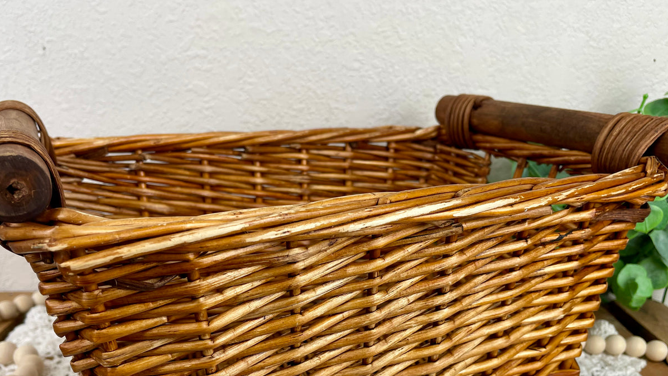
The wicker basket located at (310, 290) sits 39.7 cm from the camera.
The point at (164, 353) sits 38.0 cm from the camera.
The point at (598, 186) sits 43.3 cm from the camera.
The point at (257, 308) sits 38.5 cm from the camera.
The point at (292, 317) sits 39.6 cm from the camera.
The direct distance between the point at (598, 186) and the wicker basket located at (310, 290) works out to 17.2 cm.
